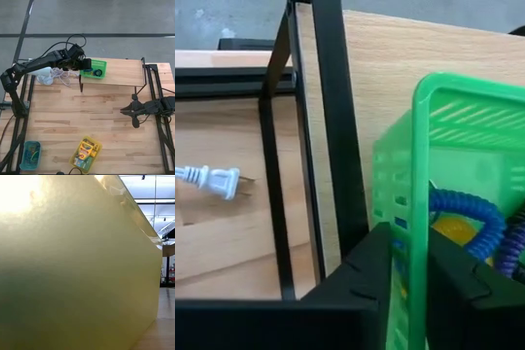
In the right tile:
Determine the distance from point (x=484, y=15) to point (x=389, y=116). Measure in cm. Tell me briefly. Roughly 143.9 cm.
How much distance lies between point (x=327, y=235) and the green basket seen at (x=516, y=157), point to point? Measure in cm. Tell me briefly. About 11.4 cm.
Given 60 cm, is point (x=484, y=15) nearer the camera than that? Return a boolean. False
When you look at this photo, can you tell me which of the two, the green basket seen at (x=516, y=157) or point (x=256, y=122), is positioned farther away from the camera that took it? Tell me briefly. Probably point (x=256, y=122).
